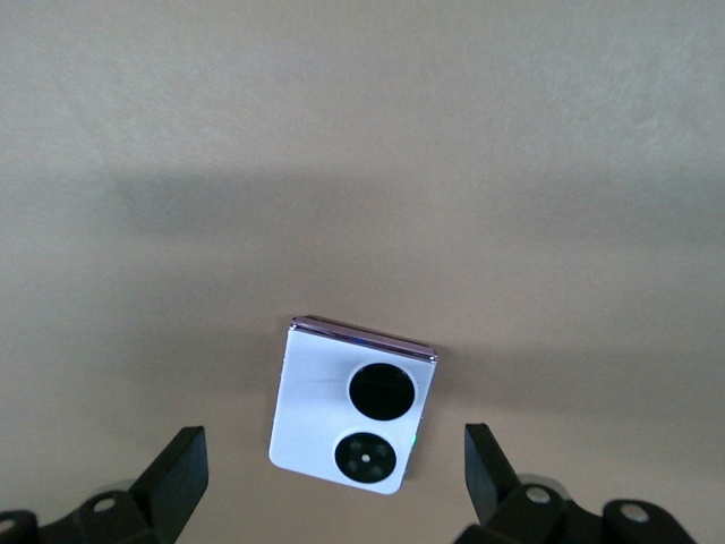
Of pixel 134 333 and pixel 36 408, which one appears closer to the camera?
pixel 134 333

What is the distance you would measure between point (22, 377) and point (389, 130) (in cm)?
25.5

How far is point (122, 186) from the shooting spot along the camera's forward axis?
0.22 m

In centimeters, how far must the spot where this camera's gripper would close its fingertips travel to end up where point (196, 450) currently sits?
5.0

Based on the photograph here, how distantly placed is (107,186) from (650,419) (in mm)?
297

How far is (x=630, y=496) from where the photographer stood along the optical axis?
0.757 ft

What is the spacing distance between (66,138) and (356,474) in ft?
0.73

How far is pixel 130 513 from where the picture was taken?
100mm

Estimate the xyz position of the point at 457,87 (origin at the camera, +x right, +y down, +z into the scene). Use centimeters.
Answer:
(4.0, -8.0, 18.8)

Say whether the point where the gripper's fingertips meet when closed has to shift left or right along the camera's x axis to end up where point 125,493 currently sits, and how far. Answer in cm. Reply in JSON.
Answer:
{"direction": "left", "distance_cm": 5.0}

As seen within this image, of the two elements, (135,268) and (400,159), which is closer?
(400,159)

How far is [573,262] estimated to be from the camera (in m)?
0.20

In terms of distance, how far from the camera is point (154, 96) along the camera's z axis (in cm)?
20.4

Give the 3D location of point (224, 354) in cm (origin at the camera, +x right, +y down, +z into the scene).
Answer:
(-7.6, 4.3, 23.6)

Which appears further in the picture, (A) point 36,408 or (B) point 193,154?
(A) point 36,408

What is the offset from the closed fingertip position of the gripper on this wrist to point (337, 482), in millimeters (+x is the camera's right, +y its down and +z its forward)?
(-5, 60, 87)

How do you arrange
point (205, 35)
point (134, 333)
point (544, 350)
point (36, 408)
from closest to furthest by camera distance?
point (205, 35)
point (544, 350)
point (134, 333)
point (36, 408)

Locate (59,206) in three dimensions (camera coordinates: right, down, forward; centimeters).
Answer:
(-15.8, -3.5, 22.4)

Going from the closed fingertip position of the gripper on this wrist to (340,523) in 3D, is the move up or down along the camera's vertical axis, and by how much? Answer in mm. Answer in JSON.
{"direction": "down", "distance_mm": 88}

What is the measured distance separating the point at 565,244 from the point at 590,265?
0.02 m

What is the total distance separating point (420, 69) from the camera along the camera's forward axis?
0.19 metres

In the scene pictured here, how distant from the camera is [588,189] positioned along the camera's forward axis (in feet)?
0.63

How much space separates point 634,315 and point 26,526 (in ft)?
0.76

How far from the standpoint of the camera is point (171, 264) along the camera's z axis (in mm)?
225

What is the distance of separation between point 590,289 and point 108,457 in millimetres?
289

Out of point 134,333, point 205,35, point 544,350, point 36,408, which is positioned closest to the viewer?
point 205,35

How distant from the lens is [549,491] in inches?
4.08
